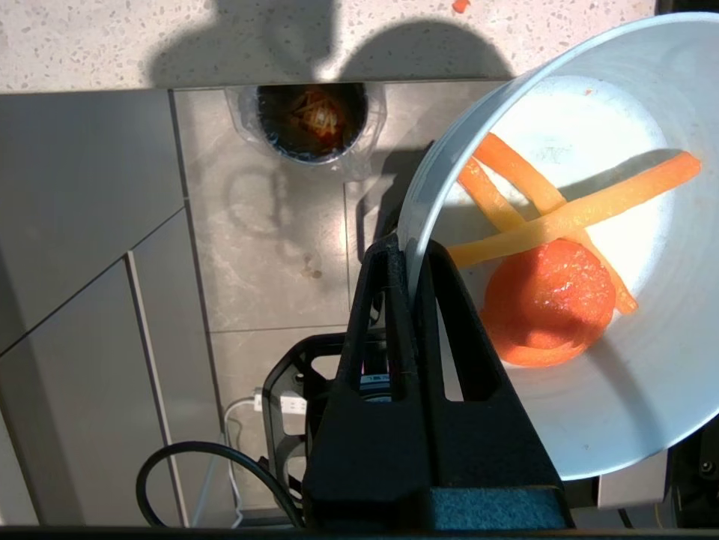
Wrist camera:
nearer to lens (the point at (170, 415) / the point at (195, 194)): The point at (170, 415)
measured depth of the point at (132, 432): 74.5 cm
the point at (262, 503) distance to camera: 150.9 cm
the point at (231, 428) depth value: 140.6 cm
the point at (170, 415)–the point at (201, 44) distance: 77.0 cm
